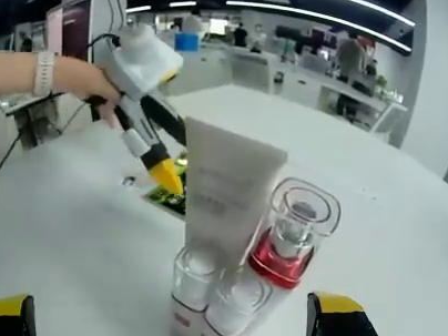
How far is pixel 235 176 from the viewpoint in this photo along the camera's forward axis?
0.422ft

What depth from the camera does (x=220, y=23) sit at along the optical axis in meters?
4.07

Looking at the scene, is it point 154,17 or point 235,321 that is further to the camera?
point 154,17

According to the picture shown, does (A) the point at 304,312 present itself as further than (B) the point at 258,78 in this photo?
No

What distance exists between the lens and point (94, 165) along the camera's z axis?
0.40 metres

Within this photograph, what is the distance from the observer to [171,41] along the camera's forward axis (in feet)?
9.50

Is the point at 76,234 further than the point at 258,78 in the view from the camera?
No

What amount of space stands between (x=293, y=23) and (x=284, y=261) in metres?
4.66

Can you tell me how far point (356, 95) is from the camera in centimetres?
224.1

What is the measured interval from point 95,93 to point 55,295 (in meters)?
0.24

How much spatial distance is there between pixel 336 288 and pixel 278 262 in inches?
7.98

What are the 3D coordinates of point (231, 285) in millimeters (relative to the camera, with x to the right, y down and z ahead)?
(6, 64, 119)

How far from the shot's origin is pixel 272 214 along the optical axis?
0.428 ft

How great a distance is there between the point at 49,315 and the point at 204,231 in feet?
0.65

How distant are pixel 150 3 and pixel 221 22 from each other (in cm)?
152.0

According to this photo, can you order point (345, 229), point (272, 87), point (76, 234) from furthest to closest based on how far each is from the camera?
point (272, 87) → point (345, 229) → point (76, 234)

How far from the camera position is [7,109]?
350mm

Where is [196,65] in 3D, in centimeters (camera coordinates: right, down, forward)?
(-26.5, -121.5, 257.1)

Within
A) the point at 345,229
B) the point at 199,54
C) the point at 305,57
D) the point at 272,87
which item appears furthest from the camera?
the point at 305,57

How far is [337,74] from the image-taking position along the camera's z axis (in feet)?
10.90

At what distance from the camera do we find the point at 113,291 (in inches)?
8.11

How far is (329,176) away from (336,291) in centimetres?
29.0

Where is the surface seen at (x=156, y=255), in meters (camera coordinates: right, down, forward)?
(-0.079, 0.106, 0.261)
